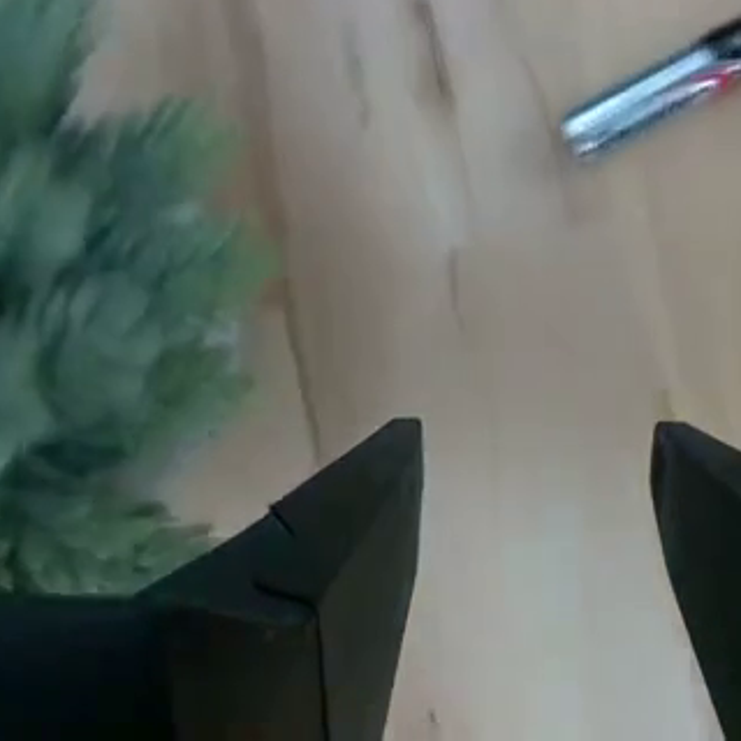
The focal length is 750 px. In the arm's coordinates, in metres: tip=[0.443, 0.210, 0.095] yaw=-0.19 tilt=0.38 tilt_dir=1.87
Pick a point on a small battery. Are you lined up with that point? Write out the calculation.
Small battery: pixel (728, 56)
Where the gripper would land: (578, 401)
Error right in the image ≈ 0.037 m
Error up in the image ≈ 0.087 m
Image right, in the arm's axes = (cos(yaw), sin(yaw)) = (cos(-0.19), sin(-0.19)) = (0.982, -0.189)
Image up, in the arm's axes = (-sin(yaw), cos(yaw)) = (0.189, 0.982)
Move = error right * image right + error up * image up = 0.037 * (0.982, -0.189) + 0.087 * (0.189, 0.982) = (0.053, 0.078) m
Goal = tip + move = (0.443, 0.210) + (0.053, 0.078) = (0.496, 0.288) m
Length of the move = sqrt(0.053^2 + 0.078^2) = 0.094 m
Lined up (within 0.02 m)? 0.094 >= 0.02, so no
